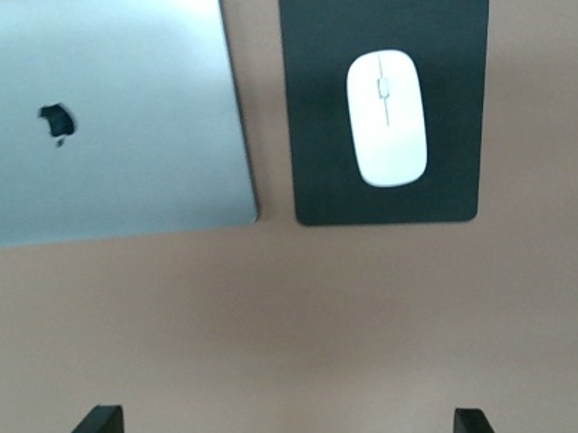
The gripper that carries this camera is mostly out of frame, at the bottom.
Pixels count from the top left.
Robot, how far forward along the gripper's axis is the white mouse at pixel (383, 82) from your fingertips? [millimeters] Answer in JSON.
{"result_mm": 295}

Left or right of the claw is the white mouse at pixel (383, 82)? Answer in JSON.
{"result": "right"}

